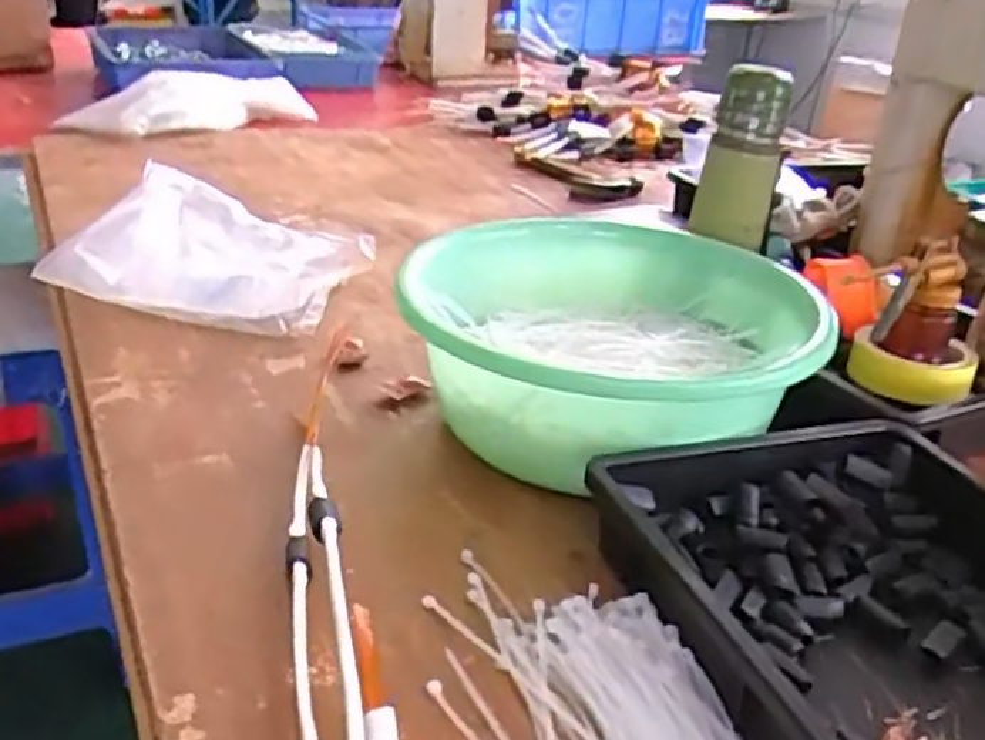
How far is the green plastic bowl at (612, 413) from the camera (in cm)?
74.9
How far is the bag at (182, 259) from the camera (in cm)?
92.7
